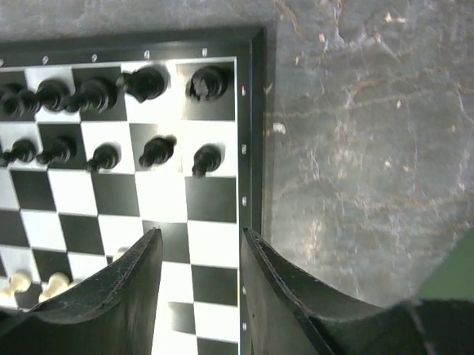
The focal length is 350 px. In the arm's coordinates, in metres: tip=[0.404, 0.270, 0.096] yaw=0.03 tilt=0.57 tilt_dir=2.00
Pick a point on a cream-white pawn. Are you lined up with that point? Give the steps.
Cream-white pawn: at (59, 281)
Where the gripper would land: (228, 187)
Error right in the picture ≈ -0.128 m
Error up in the picture ≈ -0.084 m
Picture right, in the arm's axes = (cos(yaw), sin(yaw)) = (cos(0.03), sin(0.03)) = (1.000, 0.030)
Picture up, in the arm's axes = (-sin(yaw), cos(yaw)) = (-0.030, 1.000)
Move = error right × picture right + error up × picture up = -0.128 × (1.000, 0.030) + (-0.084) × (-0.030, 1.000) = (-0.125, -0.088) m
Target = tip + move = (0.404, 0.270) + (-0.125, -0.088) = (0.279, 0.182) m
Length of the move = √((-0.125)² + (-0.088)²) = 0.153 m
Lined up (within 0.02 m)? 0.153 ≥ 0.02, so no
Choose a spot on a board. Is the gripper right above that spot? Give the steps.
Board: at (42, 219)
Where the gripper would land: (228, 187)
Error right in the picture ≈ -0.134 m
Error up in the picture ≈ -0.035 m
Picture right, in the arm's axes = (cos(yaw), sin(yaw)) = (cos(0.03), sin(0.03)) = (1.000, 0.030)
Picture up, in the arm's axes = (-sin(yaw), cos(yaw)) = (-0.030, 1.000)
Move = error right × picture right + error up × picture up = -0.134 × (1.000, 0.030) + (-0.035) × (-0.030, 1.000) = (-0.133, -0.039) m
Target = tip + move = (0.404, 0.270) + (-0.133, -0.039) = (0.271, 0.231) m
Length of the move = √((-0.133)² + (-0.039)²) = 0.139 m
Lined up (within 0.02 m)? 0.139 ≥ 0.02, so no
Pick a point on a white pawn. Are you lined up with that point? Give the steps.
White pawn: at (20, 279)
Where the gripper would land: (228, 187)
Error right in the picture ≈ -0.164 m
Error up in the picture ≈ -0.088 m
Picture right, in the arm's axes = (cos(yaw), sin(yaw)) = (cos(0.03), sin(0.03)) = (1.000, 0.030)
Picture up, in the arm's axes = (-sin(yaw), cos(yaw)) = (-0.030, 1.000)
Move = error right × picture right + error up × picture up = -0.164 × (1.000, 0.030) + (-0.088) × (-0.030, 1.000) = (-0.161, -0.093) m
Target = tip + move = (0.404, 0.270) + (-0.161, -0.093) = (0.243, 0.177) m
Length of the move = √((-0.161)² + (-0.093)²) = 0.186 m
Lined up (within 0.02 m)? 0.186 ≥ 0.02, so no
